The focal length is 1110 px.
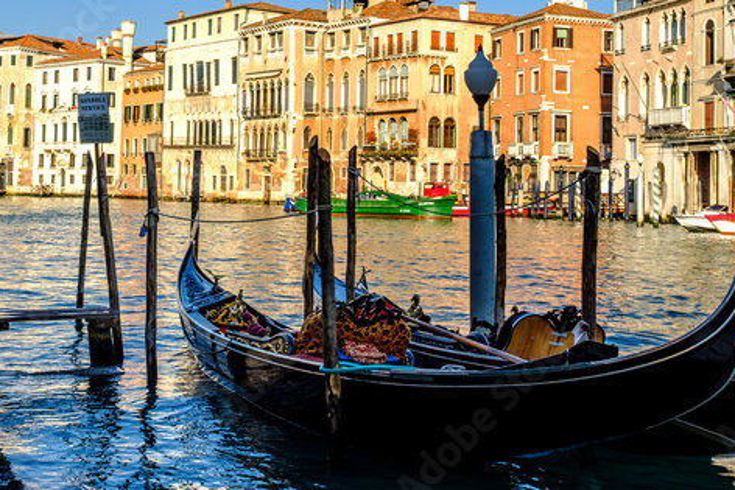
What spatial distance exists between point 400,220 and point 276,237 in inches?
471

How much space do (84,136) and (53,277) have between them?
9428 mm

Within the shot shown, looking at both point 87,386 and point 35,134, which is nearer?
point 87,386

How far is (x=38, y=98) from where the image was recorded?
229ft

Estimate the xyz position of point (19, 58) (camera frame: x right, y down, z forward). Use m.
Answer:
(-22.50, -12.07, 71.04)

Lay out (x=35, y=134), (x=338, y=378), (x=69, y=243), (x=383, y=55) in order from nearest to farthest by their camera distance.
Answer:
1. (x=338, y=378)
2. (x=69, y=243)
3. (x=383, y=55)
4. (x=35, y=134)

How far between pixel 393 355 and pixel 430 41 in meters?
40.8

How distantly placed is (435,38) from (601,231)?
15.9m

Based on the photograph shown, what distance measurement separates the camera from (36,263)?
68.5 ft

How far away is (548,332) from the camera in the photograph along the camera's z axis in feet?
22.3

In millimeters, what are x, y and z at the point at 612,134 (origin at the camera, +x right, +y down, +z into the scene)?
(9609, -4343, 43393)

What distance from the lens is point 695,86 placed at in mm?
37464

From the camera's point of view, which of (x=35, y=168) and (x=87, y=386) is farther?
(x=35, y=168)

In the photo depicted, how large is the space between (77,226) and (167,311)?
22971 mm

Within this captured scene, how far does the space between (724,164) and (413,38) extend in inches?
630

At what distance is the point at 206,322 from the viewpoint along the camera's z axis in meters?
8.78

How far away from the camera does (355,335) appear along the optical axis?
23.5 feet

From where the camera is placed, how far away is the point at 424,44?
46769mm

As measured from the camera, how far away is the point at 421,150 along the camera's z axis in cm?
4767

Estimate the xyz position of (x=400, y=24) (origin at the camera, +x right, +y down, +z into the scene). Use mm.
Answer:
(1452, -9609, 47707)

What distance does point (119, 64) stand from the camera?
67.6 metres

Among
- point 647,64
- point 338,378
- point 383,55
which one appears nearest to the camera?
point 338,378
